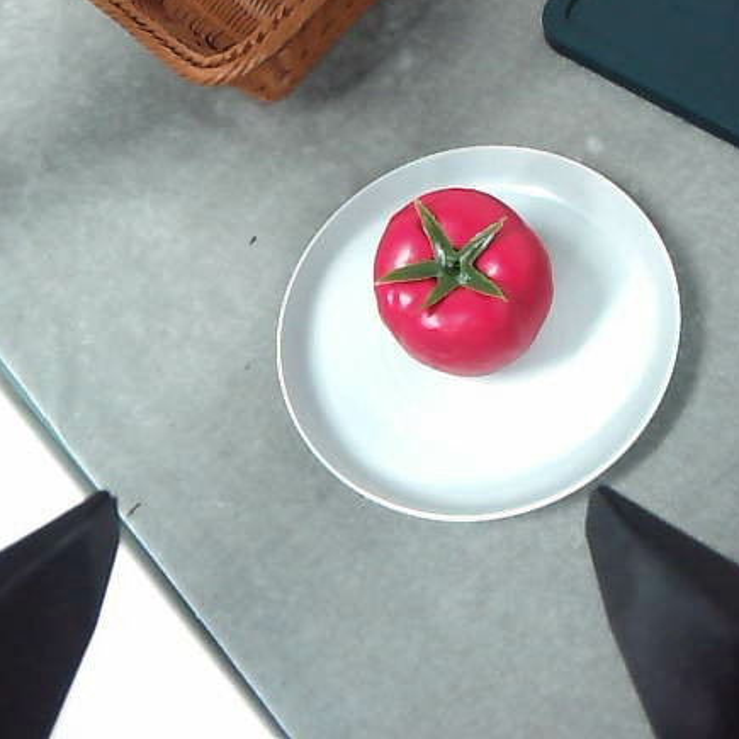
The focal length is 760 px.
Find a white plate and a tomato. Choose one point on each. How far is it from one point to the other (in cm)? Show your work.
White plate: at (386, 420), depth: about 36.3 cm
Tomato: at (462, 270), depth: about 31.1 cm
Offset in the image plane: about 7.3 cm
Depth offset = 36.3 - 31.1 = 5.2 cm
Total distance = sqrt(offset in the image plane^2 + depth offset^2) = sqrt(7.3^2 + 5.2^2) = 9.0 cm
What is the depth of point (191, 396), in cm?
40.7
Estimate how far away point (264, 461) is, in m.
0.379
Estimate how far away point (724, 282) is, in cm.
33.9
